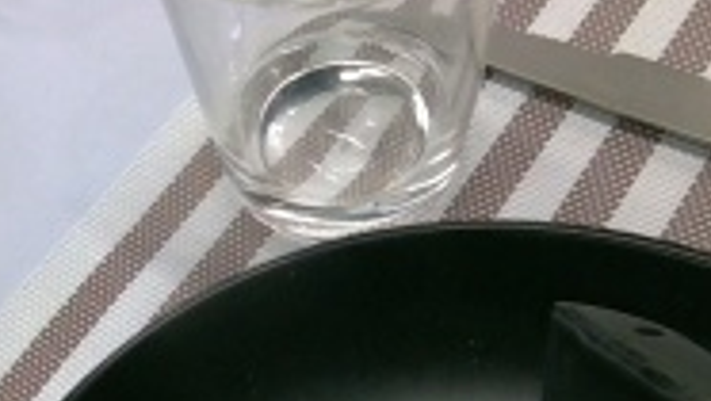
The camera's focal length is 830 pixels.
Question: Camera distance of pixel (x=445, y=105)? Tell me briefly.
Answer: About 18.6 cm.

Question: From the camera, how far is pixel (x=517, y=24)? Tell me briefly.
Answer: Maybe 25.3 cm.

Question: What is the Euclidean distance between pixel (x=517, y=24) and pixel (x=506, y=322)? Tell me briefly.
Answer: Close to 10.4 cm.

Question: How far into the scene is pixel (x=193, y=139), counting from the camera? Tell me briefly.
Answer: 23.6 cm from the camera.

